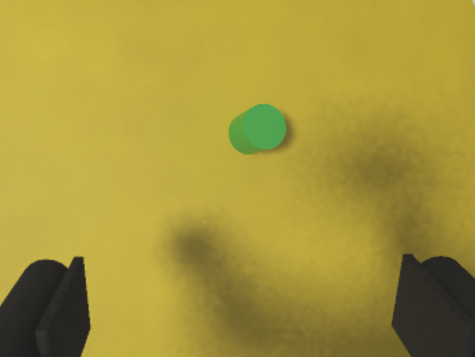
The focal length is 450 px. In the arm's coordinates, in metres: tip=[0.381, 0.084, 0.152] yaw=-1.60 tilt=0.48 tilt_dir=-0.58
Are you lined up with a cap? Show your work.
Cap: at (257, 129)
Spot straight below the gripper: (169, 255)
Error right in the image ≈ 0.032 m
Error up in the image ≈ 0.050 m
Image right, in the arm's axes = (cos(yaw), sin(yaw)) = (cos(-1.60), sin(-1.60)) = (-0.029, -1.000)
Image up, in the arm's axes = (-sin(yaw), cos(yaw)) = (1.000, -0.029)
Move = error right × image right + error up × image up = 0.032 × (-0.029, -1.000) + 0.050 × (1.000, -0.029) = (0.049, -0.033) m
Target = tip + move = (0.381, 0.084) + (0.049, -0.033) = (0.430, 0.051) m
Distance to move = √(0.049² + (-0.033)²) = 0.059 m
Lined up (within 0.02 m)? 0.059 ≥ 0.02, so no
